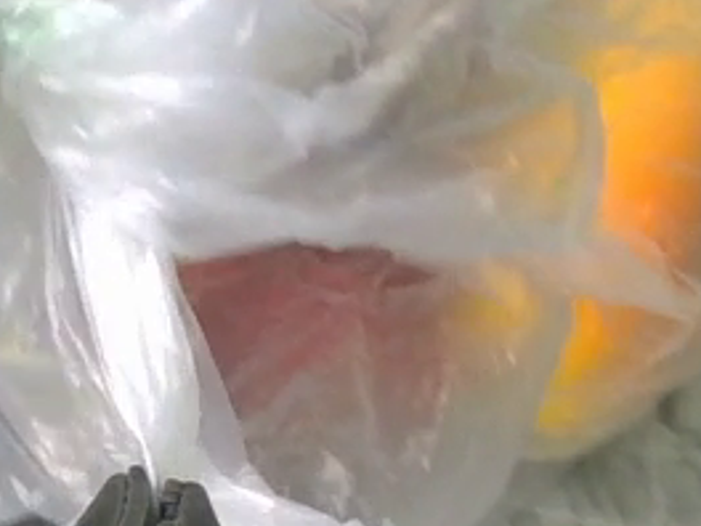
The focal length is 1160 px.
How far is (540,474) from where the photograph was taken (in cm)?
32.1

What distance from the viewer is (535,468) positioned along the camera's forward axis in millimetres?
322

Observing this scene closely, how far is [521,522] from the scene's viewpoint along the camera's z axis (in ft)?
1.044

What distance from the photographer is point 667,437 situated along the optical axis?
323 millimetres

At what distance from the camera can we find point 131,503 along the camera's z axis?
12.8 cm
